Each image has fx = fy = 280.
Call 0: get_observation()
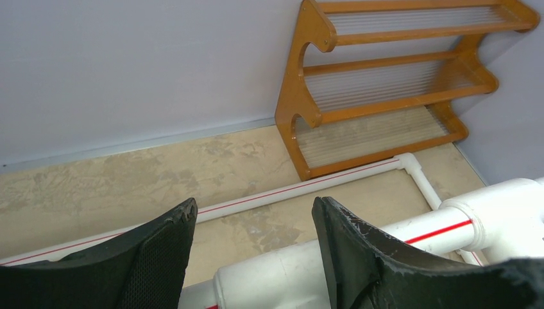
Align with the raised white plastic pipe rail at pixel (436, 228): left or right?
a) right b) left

a

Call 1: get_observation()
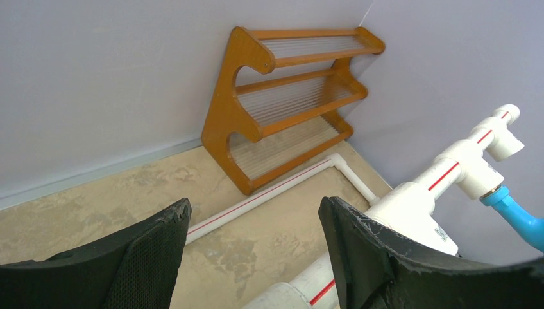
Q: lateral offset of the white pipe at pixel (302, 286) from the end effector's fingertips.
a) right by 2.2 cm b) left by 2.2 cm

a

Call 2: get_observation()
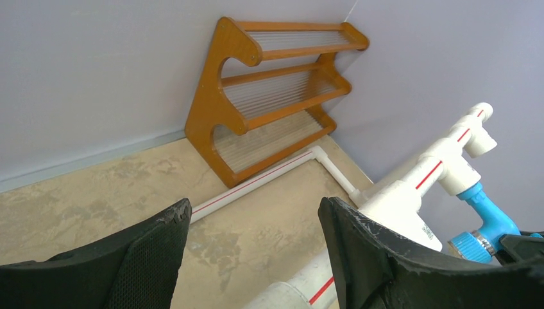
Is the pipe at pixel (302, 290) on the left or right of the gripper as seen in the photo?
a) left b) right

b

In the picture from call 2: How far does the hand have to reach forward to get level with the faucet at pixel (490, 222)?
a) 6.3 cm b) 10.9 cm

a

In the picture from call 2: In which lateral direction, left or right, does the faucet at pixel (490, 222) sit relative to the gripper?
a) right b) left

a

